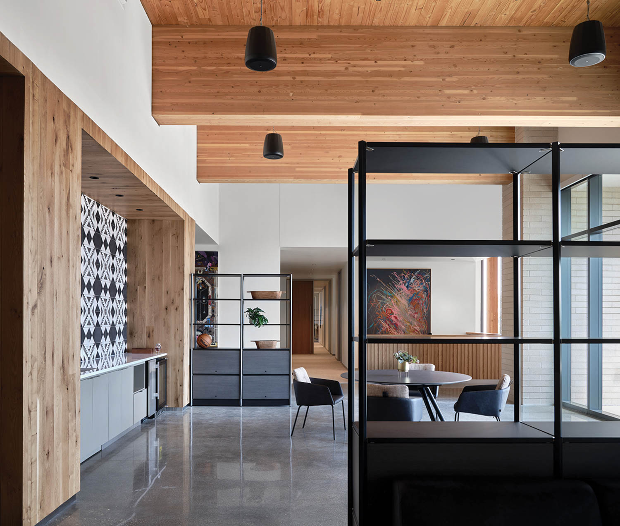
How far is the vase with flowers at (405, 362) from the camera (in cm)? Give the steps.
Opposite edges: (396, 360), (419, 360)
Real size: about 25.2 cm
Size in the image = 419 - 396 = 23 px
Focal length: about 560 px
Distance from the camera = focal length * real size / size in the image = 560 * 25.2 / 23 = 613.6 cm
